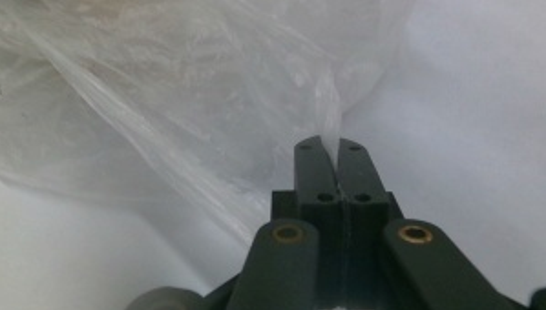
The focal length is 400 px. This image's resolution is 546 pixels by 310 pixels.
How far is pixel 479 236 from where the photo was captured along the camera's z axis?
0.445 feet

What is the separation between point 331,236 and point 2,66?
18.3cm

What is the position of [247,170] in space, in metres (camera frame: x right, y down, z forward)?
(-0.010, 0.006, 0.160)

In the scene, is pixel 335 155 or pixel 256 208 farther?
pixel 256 208

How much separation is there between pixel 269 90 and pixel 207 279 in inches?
3.12

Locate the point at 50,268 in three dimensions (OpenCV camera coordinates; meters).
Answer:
(-0.081, 0.041, 0.148)

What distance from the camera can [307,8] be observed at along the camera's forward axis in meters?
0.176

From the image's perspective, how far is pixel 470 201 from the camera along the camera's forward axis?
0.142m

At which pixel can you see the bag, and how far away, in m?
[143,64], 0.180 m

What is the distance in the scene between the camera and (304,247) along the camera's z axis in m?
0.067

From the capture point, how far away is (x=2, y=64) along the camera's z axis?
188 millimetres

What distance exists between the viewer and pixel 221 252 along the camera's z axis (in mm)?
135

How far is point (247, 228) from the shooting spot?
135 mm

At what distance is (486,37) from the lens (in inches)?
7.17

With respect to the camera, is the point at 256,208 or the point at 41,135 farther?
the point at 41,135

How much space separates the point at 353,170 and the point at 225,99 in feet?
0.302

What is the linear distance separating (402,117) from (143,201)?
0.359ft

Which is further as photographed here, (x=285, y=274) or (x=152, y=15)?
(x=152, y=15)
